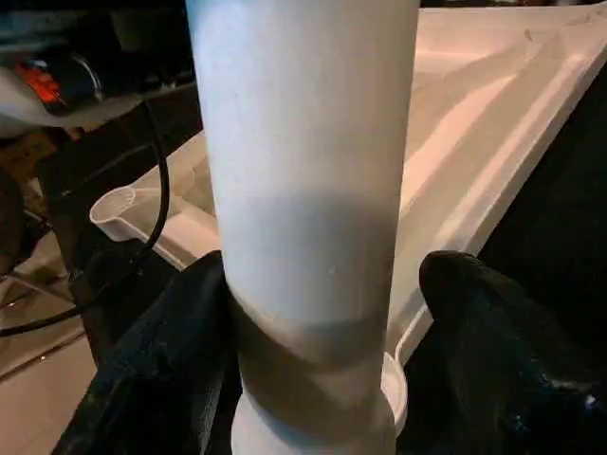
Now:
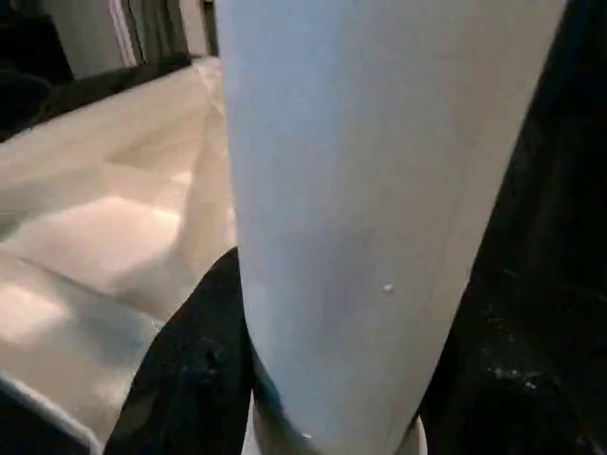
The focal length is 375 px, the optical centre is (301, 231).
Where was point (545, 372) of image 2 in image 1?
on the gripper
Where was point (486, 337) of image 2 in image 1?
on the gripper
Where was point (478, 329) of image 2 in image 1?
on the gripper
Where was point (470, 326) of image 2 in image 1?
on the gripper
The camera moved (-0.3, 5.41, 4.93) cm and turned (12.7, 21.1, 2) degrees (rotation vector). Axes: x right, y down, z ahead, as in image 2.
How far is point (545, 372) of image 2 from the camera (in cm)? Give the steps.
In image 1: it moves with the camera, so can't triangulate
Depth ~ 5.8 cm
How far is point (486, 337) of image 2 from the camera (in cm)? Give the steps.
In image 1: it moves with the camera, so can't triangulate
Depth ~ 6.5 cm
